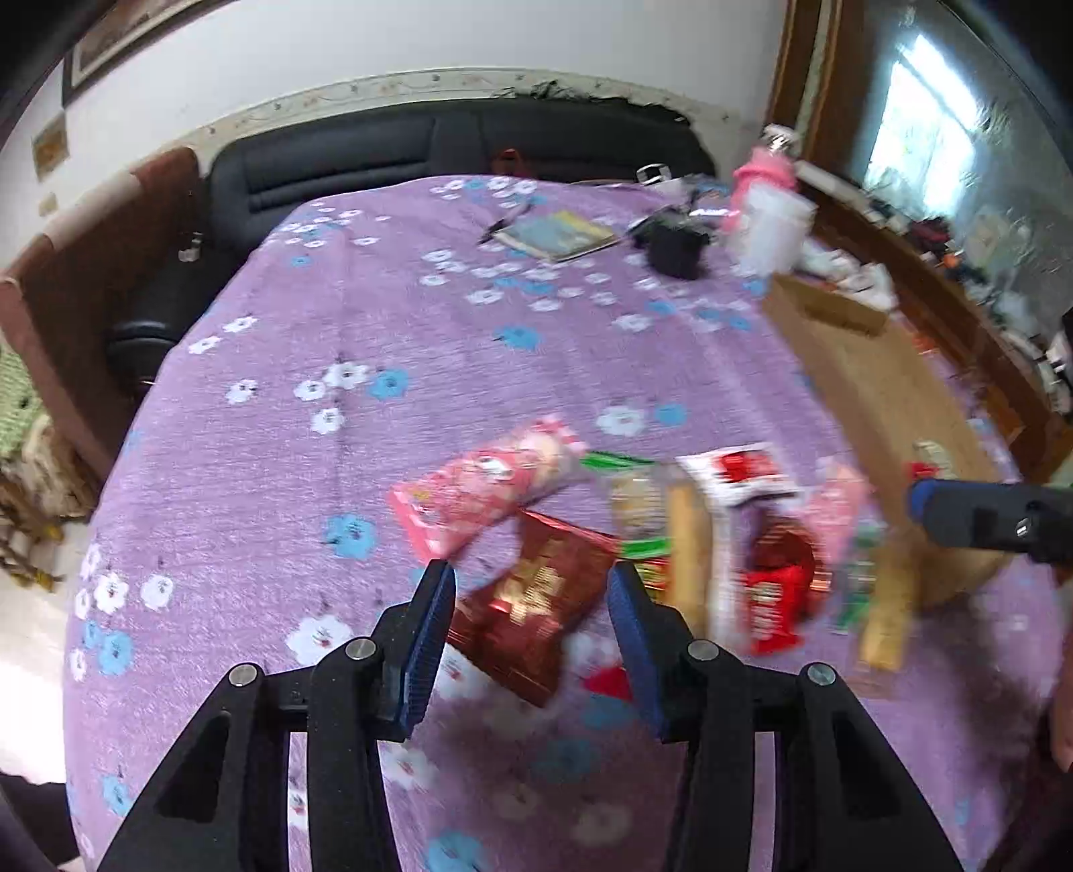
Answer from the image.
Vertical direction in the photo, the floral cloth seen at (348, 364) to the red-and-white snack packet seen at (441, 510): down.
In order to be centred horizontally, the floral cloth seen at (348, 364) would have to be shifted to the right.
